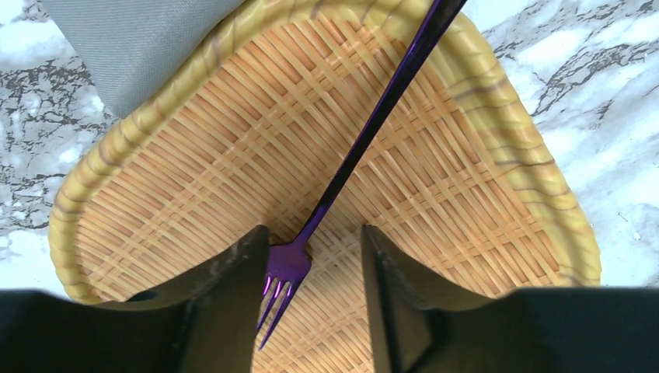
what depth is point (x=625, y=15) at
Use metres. 0.119 m.
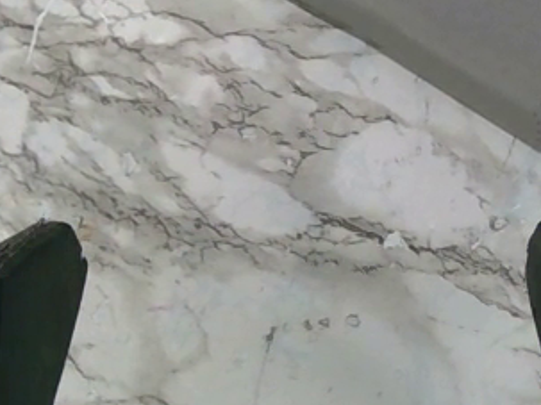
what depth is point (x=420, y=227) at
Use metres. 0.324 m.
